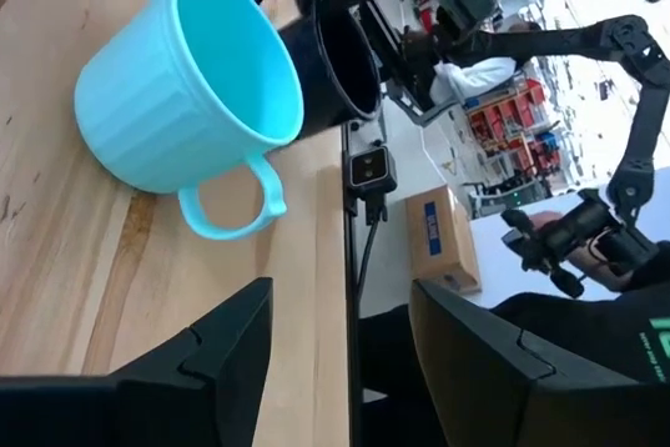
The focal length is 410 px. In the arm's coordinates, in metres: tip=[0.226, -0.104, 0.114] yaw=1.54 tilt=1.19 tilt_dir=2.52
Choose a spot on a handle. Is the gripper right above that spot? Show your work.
Handle: at (275, 207)
Going straight down, the gripper lands at: (84, 363)
Error right in the image ≈ 0.033 m
Error up in the image ≈ 0.070 m
Image right, in the arm's axes = (cos(yaw), sin(yaw)) = (cos(1.54), sin(1.54)) = (0.031, 1.000)
Image up, in the arm's axes = (-sin(yaw), cos(yaw)) = (-1.000, 0.031)
Move = error right × image right + error up × image up = 0.033 × (0.031, 1.000) + 0.070 × (-1.000, 0.031) = (-0.069, 0.035) m
New position = tip + move = (0.226, -0.104) + (-0.069, 0.035) = (0.157, -0.069) m
Distance to move = √((-0.069)² + 0.035²) = 0.077 m
Lined up (within 0.02 m)? 0.077 ≥ 0.02, so no
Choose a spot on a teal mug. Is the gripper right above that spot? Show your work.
Teal mug: at (189, 104)
Going straight down, the gripper lands at: (84, 363)
Error right in the image ≈ -0.025 m, after correcting for the viewing angle (in raw pixels, the point is right of the landing spot)
Error up in the image ≈ 0.089 m
Image right, in the arm's axes = (cos(yaw), sin(yaw)) = (cos(1.54), sin(1.54)) = (0.031, 1.000)
Image up, in the arm's axes = (-sin(yaw), cos(yaw)) = (-1.000, 0.031)
Move = error right × image right + error up × image up = -0.025 × (0.031, 1.000) + 0.089 × (-1.000, 0.031) = (-0.090, -0.022) m
New position = tip + move = (0.226, -0.104) + (-0.090, -0.022) = (0.136, -0.126) m
Distance to move = √((-0.090)² + (-0.022)²) = 0.093 m
Lined up (within 0.02 m)? 0.093 ≥ 0.02, so no
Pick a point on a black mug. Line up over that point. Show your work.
Black mug: at (336, 44)
Going straight down, the gripper lands at: (84, 363)
Error right in the image ≈ 0.084 m
Error up in the image ≈ 0.251 m
Image right, in the arm's axes = (cos(yaw), sin(yaw)) = (cos(1.54), sin(1.54)) = (0.031, 1.000)
Image up, in the arm's axes = (-sin(yaw), cos(yaw)) = (-1.000, 0.031)
Move = error right × image right + error up × image up = 0.084 × (0.031, 1.000) + 0.251 × (-1.000, 0.031) = (-0.248, 0.092) m
New position = tip + move = (0.226, -0.104) + (-0.248, 0.092) = (-0.022, -0.012) m
Distance to move = √((-0.248)² + 0.092²) = 0.265 m
Lined up already (within 0.02 m)? 0.265 ≥ 0.02, so no
